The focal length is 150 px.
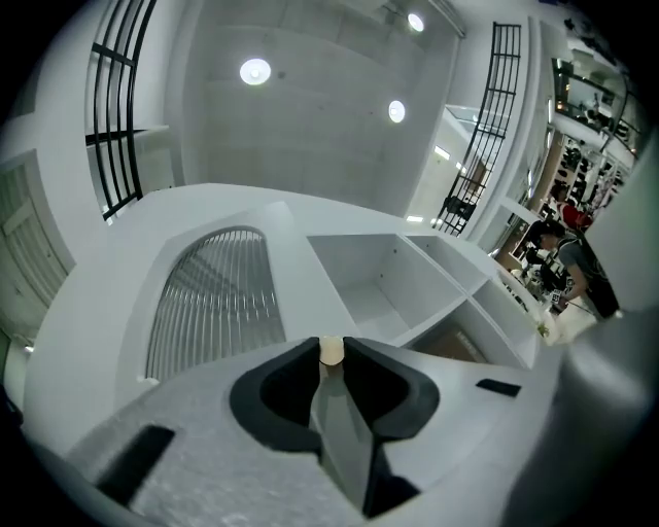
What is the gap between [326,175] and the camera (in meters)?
4.206

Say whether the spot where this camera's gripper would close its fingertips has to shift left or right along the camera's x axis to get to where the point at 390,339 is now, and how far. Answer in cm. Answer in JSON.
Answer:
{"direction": "right", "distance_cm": 20.1}

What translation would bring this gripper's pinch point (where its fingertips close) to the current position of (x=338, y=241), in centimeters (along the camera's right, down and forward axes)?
(2.0, -11.8, 34.5)

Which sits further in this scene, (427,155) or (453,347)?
(427,155)

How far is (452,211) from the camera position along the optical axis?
3532 millimetres

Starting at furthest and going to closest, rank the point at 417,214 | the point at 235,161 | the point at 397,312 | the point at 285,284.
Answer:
the point at 417,214, the point at 235,161, the point at 397,312, the point at 285,284

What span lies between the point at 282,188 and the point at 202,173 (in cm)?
215.3

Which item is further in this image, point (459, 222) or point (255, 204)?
point (459, 222)

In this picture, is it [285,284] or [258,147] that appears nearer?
[285,284]

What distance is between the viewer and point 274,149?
3307 millimetres

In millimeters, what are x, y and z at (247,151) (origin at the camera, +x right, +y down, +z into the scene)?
(-2016, -2773, 3107)

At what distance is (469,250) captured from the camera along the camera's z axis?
142.2 centimetres

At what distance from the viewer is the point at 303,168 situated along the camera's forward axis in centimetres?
386.7

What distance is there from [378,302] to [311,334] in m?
0.524

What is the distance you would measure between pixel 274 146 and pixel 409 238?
4.267m

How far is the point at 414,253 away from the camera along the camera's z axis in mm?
488

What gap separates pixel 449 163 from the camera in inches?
160.67

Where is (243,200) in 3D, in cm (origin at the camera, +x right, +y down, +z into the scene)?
(-73.1, -54.1, 118.0)

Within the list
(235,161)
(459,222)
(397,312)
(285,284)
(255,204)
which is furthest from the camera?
(459,222)

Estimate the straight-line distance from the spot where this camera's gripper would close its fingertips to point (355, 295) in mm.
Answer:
502

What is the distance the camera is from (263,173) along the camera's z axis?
3.620 m

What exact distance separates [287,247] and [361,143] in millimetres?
5082

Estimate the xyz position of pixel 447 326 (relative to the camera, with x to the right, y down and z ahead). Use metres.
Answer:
(0.332, 0.179, 0.356)

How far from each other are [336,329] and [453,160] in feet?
22.791

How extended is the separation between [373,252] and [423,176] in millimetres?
5628

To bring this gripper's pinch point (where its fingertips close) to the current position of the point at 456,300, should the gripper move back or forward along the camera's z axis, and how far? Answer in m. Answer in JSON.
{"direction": "forward", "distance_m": 0.217}

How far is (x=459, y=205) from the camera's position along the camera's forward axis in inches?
130.95
